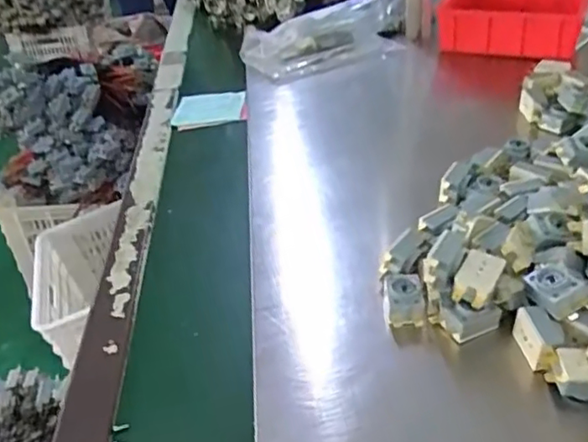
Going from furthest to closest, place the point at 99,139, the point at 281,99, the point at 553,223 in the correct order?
the point at 99,139 > the point at 281,99 > the point at 553,223

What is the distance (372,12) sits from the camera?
102.2 cm

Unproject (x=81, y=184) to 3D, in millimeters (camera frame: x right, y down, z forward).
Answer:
(-507, -87, 1515)

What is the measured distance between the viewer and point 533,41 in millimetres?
867

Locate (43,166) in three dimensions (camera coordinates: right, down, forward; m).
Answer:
(-0.596, -0.129, 1.511)

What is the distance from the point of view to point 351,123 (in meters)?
1.028

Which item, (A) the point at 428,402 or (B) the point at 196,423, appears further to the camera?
(B) the point at 196,423

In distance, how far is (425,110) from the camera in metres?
1.037

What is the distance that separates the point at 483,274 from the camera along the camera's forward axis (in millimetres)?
443

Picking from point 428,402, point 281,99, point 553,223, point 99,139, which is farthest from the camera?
point 99,139

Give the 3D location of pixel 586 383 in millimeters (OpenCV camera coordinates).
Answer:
(184, 102, 390)

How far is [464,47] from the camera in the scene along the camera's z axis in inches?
36.27

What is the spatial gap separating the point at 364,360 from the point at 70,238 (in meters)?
1.245

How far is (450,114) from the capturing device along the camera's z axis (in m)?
1.006

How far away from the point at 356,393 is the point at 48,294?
1350 millimetres

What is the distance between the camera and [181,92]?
2.992ft

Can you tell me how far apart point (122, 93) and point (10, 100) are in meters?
0.244

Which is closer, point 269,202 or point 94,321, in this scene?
point 94,321

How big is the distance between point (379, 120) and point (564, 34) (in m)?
0.313

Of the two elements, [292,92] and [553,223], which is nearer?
[553,223]

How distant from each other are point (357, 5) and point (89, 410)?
2.422ft

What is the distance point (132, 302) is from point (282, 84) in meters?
0.444

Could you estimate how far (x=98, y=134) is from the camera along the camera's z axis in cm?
148.6
